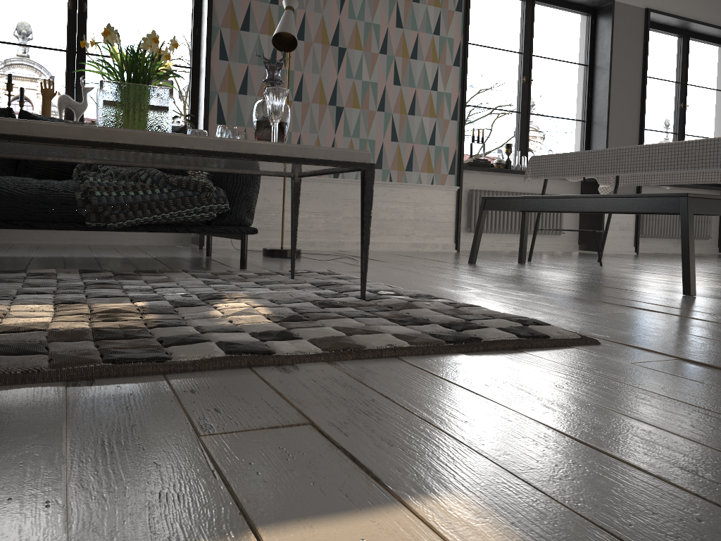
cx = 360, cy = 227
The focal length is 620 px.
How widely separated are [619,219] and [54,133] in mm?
6085

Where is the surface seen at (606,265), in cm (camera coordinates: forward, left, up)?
(465, -184, -28)

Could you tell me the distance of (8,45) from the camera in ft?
101

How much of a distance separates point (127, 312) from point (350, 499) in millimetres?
1126

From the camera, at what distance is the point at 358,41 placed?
5220 millimetres

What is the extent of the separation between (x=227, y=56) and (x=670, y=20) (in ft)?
16.5

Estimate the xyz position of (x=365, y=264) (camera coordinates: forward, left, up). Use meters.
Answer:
(2.03, -0.02, -0.12)

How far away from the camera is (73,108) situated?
4369 millimetres

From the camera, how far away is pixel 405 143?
214 inches

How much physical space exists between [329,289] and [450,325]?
799 millimetres

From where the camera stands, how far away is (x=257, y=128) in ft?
7.90

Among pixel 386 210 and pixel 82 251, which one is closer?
pixel 82 251

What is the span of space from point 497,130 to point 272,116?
43346 millimetres

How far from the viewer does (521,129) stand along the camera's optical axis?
623 centimetres

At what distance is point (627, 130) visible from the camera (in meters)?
6.59

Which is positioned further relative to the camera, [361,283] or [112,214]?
[112,214]

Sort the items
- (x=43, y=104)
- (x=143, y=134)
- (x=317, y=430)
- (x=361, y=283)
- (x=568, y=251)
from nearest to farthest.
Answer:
(x=317, y=430)
(x=143, y=134)
(x=361, y=283)
(x=43, y=104)
(x=568, y=251)

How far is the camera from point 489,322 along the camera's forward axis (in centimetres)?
163

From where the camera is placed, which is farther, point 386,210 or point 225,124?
point 386,210

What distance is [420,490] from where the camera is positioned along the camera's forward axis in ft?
2.21

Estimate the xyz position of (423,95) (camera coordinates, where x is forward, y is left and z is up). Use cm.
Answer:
(551, -56, 117)

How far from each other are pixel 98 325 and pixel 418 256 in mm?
3481

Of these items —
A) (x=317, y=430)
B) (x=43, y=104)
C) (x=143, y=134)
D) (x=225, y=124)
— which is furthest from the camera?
(x=225, y=124)
